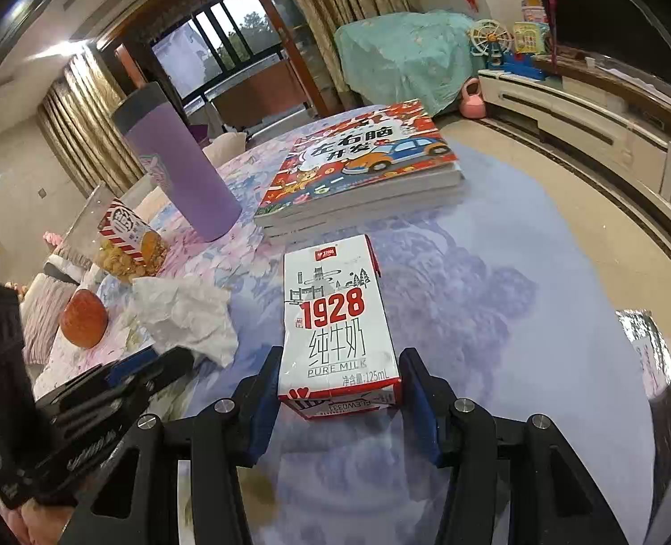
At what distance from the camera does pixel x=269, y=207 appear?
Answer: About 8.3 inches
How long would a straight line from pixel x=384, y=222 to pixel x=269, y=207 be?
Answer: About 3.6 inches
Depth of pixel x=466, y=151 from the viewer?
Answer: About 8.7 inches
delta depth pixel x=204, y=93 vs pixel x=384, y=222?
Answer: About 105.2 inches
which is deeper pixel x=381, y=172 or pixel x=353, y=418
Answer: Pixel x=381, y=172
